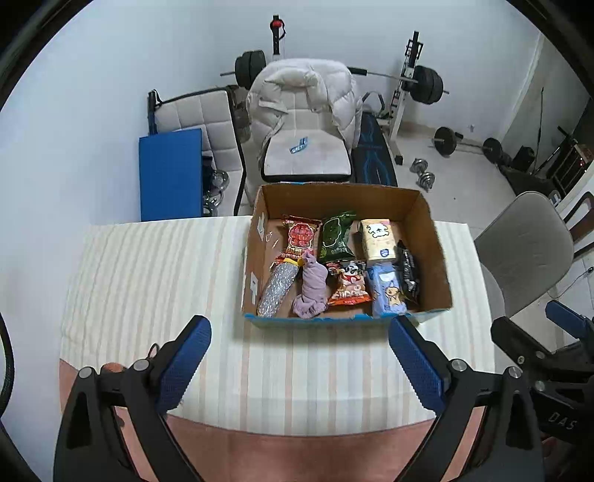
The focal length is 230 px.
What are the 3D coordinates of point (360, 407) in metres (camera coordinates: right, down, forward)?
(0.110, 0.282, 0.330)

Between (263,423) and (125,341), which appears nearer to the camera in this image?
(263,423)

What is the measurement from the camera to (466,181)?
157.8cm

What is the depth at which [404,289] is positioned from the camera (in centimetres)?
37.9

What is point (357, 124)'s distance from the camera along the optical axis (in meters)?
1.122

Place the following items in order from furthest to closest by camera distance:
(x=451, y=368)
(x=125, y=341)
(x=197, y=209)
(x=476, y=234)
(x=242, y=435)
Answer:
(x=476, y=234) > (x=197, y=209) > (x=125, y=341) > (x=242, y=435) > (x=451, y=368)

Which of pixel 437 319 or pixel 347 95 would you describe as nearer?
pixel 437 319

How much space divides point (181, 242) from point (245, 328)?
261 millimetres

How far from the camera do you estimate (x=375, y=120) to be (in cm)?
156.9

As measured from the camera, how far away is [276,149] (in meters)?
1.072

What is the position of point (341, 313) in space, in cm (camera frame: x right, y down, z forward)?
(7.9, 11.6, 40.9)

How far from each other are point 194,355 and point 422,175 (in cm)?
176.3

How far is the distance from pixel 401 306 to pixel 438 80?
1660mm

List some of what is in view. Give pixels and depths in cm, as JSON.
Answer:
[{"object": "striped desk", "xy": [156, 267], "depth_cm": 46.2}, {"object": "yellow tissue pack", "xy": [379, 239], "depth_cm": 42.2}, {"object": "blue tissue pack", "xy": [386, 293], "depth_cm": 38.7}, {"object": "silvery sponge roll", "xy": [277, 287], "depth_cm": 38.6}]

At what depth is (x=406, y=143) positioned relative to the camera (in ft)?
5.799

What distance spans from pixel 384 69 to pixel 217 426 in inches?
89.77

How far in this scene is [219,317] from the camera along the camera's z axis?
0.414 meters

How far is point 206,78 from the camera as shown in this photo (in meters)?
1.146
